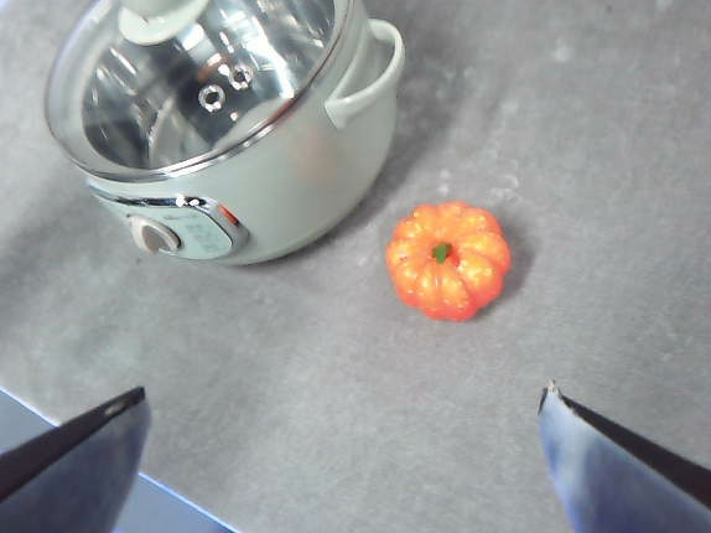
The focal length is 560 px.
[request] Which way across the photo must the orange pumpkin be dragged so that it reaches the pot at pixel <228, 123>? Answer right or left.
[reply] left
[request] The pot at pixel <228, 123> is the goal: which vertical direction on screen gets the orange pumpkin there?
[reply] up
